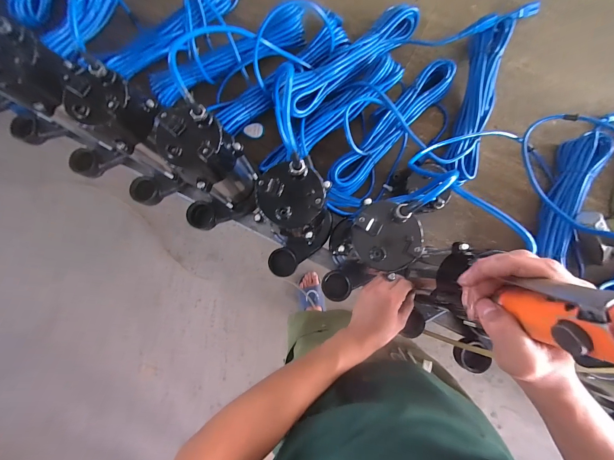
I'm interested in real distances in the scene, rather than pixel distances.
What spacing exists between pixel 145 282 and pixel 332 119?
4.071 feet

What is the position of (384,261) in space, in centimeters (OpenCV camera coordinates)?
(9.2, 3.7, 33.8)

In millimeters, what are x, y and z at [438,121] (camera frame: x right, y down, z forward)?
(279, -231, 602)

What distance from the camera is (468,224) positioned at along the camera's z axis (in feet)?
1.859

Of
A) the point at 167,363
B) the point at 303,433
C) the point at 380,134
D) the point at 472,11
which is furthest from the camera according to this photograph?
the point at 167,363

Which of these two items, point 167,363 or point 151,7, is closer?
point 151,7

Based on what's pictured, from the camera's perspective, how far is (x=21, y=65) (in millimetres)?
386

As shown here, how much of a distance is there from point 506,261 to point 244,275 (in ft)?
4.197

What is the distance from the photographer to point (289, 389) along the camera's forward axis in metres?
0.355

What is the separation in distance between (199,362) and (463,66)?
1458 millimetres

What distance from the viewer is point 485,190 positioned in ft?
1.952

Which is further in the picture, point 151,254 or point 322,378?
point 151,254

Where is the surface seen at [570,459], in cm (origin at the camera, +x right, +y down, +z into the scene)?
(23.4, 20.4, 25.2)

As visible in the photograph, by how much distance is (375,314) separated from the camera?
1.360ft

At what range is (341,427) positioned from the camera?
314mm

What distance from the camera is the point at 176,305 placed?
1.354 meters

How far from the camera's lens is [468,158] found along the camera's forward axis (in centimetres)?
55.3

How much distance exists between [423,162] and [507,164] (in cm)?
18.1

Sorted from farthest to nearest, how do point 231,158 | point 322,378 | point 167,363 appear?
point 167,363
point 231,158
point 322,378

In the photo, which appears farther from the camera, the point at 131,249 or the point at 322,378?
the point at 131,249

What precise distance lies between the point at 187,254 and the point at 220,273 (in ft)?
0.606

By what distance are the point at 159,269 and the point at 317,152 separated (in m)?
1.124

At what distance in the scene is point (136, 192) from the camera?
581 millimetres
